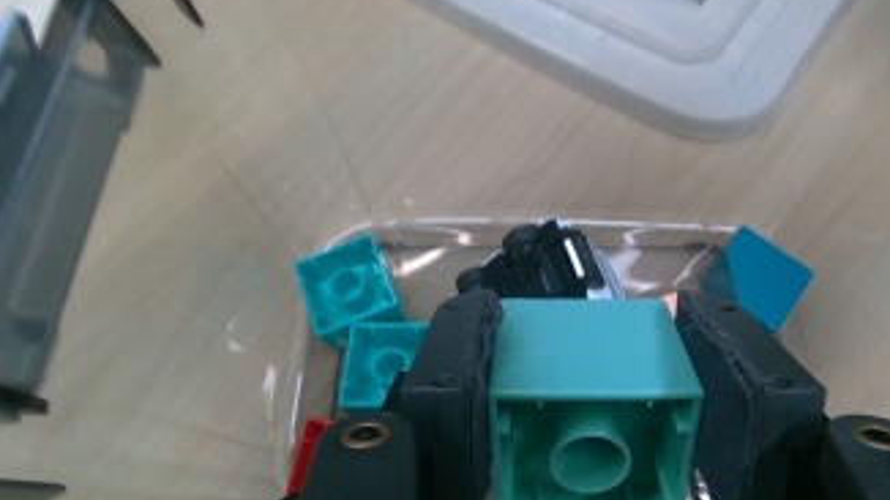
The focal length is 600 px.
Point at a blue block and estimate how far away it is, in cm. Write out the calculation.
Pixel: (763, 277)
Edge pixels: (724, 256), (794, 305)
Apparent span = √((794 − 724)² + (305 − 256)²) = 85 px
Actual span ≈ 3.0 cm
Distance from the camera = focal length × actual span / apparent span = 600 × 3.0 / 85 = 21.2 cm
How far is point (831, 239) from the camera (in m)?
0.27
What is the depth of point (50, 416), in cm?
12.1
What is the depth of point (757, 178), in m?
0.28
